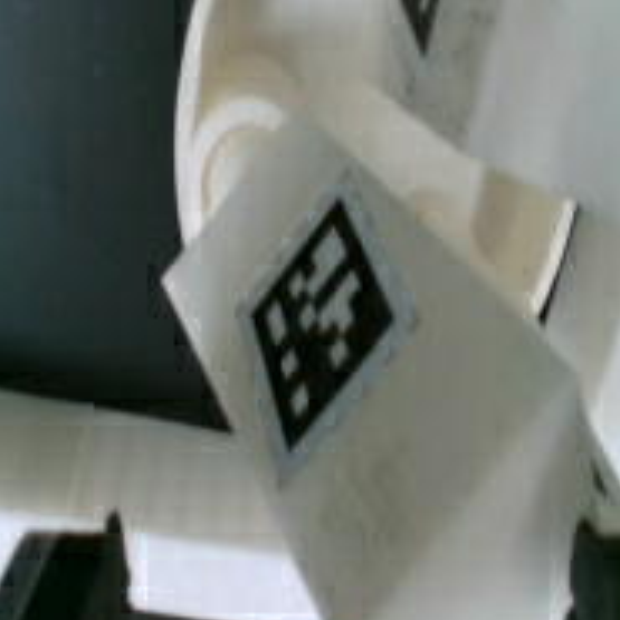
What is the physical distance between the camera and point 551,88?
0.061 meters

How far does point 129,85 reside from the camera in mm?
149

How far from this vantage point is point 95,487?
6.68 inches

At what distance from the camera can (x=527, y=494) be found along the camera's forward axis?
8.1 cm

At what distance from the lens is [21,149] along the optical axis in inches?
6.06

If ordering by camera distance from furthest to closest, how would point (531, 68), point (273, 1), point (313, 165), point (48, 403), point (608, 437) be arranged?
point (48, 403), point (608, 437), point (273, 1), point (313, 165), point (531, 68)

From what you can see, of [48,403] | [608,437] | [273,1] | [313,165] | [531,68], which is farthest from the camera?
[48,403]

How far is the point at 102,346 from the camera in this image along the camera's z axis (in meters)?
0.178

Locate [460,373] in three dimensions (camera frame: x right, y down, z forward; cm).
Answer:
(2.4, 0.6, 8.6)

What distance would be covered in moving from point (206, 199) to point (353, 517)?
0.239 ft

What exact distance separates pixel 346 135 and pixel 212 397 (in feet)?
0.239

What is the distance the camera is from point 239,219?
115mm

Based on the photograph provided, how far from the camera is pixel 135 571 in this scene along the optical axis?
0.553 feet

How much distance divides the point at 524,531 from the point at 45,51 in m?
0.136

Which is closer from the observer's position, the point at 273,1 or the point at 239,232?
the point at 239,232

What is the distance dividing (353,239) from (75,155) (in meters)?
0.095

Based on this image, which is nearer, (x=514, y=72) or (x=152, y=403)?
(x=514, y=72)

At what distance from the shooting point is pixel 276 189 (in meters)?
0.115

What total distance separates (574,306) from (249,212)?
0.114 m

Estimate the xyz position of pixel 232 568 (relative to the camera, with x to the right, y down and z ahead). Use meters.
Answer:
(-0.025, 0.047, 0.172)

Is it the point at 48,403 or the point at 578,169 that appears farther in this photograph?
the point at 48,403

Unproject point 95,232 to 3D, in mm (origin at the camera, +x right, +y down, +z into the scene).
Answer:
(-66, -13, 164)
